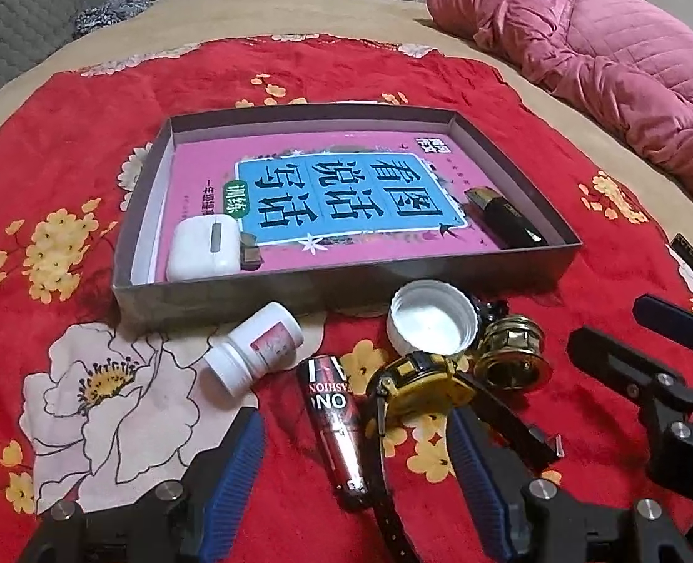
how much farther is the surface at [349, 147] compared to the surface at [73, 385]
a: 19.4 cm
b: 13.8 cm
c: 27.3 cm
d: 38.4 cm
a
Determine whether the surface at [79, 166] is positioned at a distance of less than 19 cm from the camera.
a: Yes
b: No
b
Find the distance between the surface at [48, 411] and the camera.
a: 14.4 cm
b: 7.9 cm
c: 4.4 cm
a
